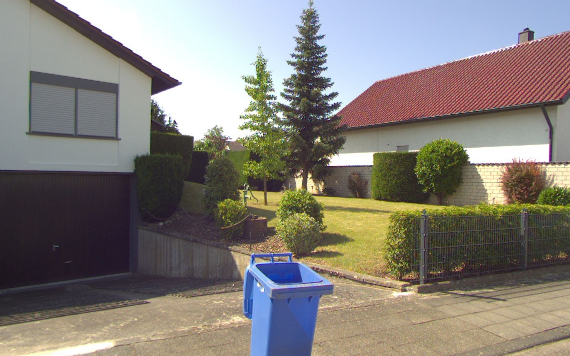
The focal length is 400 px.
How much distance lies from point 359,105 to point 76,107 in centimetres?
1946

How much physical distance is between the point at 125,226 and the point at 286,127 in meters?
11.3

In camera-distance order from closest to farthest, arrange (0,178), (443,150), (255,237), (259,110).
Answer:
(255,237) → (0,178) → (259,110) → (443,150)

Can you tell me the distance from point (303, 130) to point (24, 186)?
14.3 meters

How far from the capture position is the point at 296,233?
294 inches

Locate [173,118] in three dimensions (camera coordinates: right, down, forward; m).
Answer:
(-17.04, -8.83, 60.15)

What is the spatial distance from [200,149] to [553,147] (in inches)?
849

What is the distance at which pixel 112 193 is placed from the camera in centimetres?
1246

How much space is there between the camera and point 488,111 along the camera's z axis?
18477mm

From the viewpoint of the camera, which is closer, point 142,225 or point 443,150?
point 142,225

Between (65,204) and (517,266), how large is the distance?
11.3m

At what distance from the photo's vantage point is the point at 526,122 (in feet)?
56.5

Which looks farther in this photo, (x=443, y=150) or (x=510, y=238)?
(x=443, y=150)

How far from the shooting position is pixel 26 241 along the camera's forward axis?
1076cm

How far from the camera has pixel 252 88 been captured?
1410 cm

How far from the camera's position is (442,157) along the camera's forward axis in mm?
15887

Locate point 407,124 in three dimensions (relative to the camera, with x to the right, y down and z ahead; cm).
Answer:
(654, -276, 2215)

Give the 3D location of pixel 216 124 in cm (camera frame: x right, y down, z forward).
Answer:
(-1309, -979, 7544)

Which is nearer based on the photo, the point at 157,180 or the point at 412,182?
the point at 157,180

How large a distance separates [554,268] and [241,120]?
379 inches

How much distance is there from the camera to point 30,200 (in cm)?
1086

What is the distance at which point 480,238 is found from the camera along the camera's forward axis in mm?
6789

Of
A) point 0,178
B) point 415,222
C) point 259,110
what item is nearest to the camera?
point 415,222
